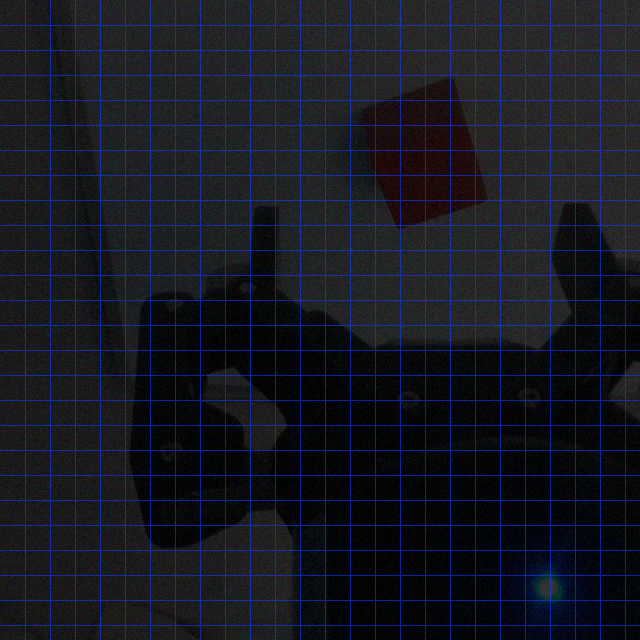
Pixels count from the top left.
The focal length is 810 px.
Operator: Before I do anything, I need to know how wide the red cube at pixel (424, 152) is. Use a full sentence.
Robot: The real-world width of the red cube at pixel (424, 152) is close to 1.9 inches.
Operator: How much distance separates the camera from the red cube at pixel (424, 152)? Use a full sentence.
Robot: The camera sees the red cube at pixel (424, 152) at a depth of 15.4 inches.
